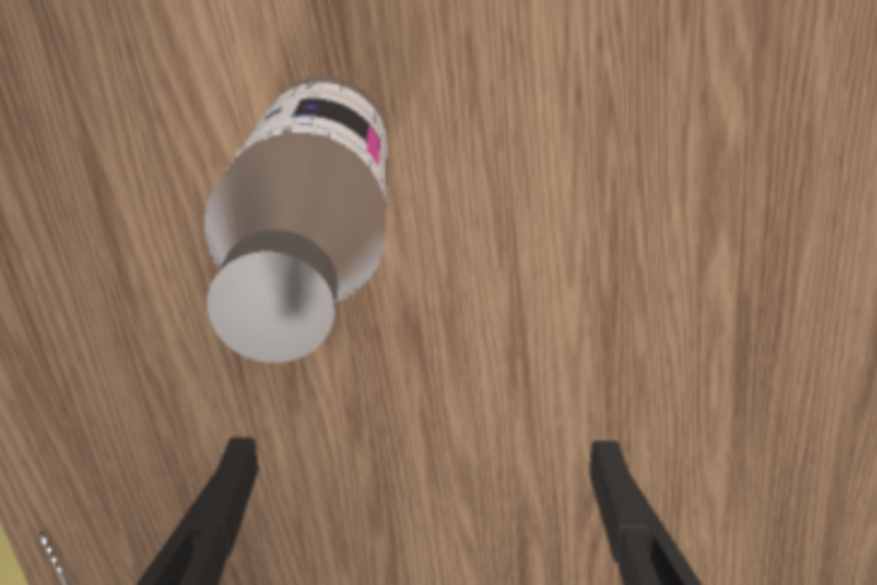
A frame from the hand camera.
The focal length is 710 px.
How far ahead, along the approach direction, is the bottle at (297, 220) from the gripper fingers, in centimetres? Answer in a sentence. Depth-wise, along the approach, the bottle at (297, 220) lies in front of the fingers by 5.4cm.
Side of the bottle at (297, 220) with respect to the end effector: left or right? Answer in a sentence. Horizontally, the bottle at (297, 220) is offset from the gripper to the left.
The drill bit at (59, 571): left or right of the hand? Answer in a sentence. Compared with the jaws, the drill bit at (59, 571) is off to the left.
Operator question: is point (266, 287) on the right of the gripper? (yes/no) no
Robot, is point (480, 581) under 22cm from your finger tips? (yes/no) no
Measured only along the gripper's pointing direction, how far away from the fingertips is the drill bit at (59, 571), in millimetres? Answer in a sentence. Looking down the gripper's axis, the fingertips are behind the drill bit at (59, 571) by 173mm.
